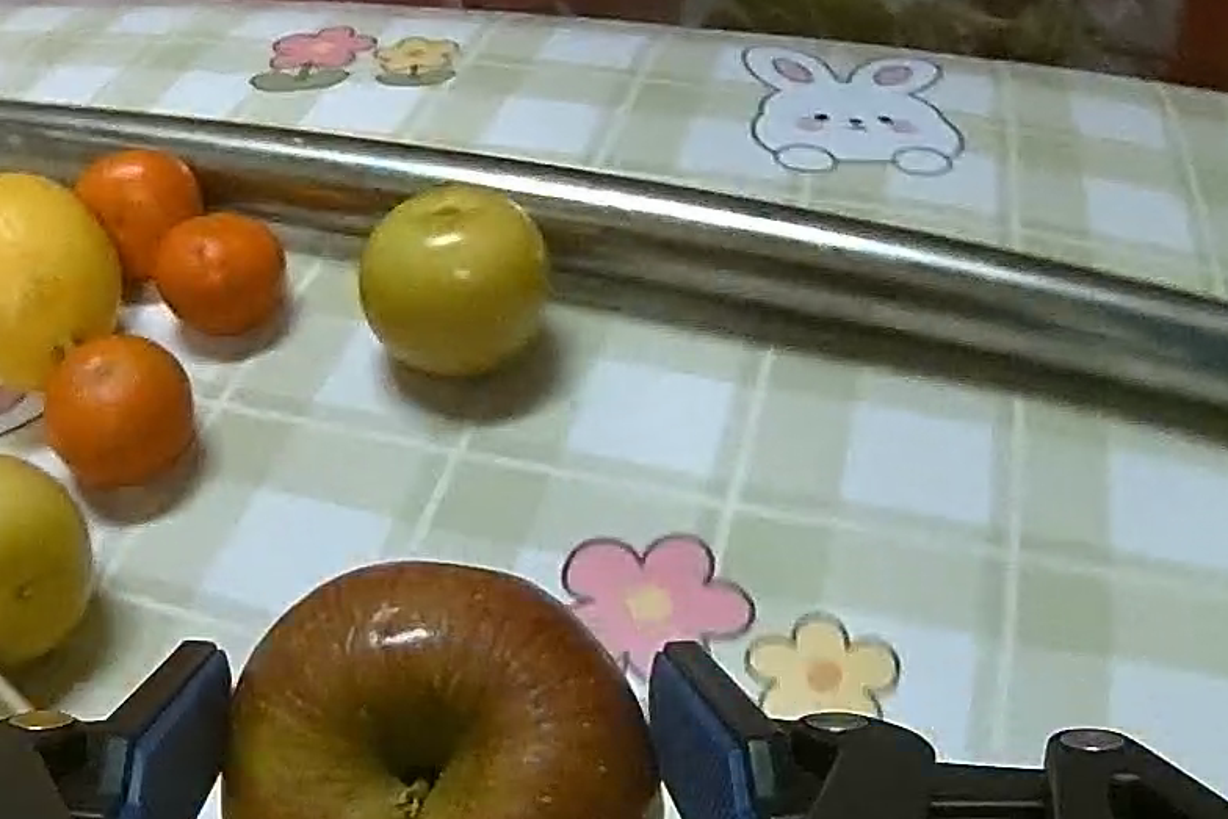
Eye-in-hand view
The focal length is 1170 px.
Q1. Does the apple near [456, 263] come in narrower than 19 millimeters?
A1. no

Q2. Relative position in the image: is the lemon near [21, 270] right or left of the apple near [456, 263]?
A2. left

